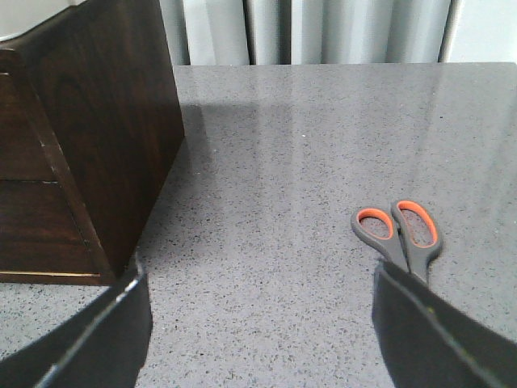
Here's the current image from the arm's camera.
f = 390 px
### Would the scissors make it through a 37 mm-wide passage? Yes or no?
no

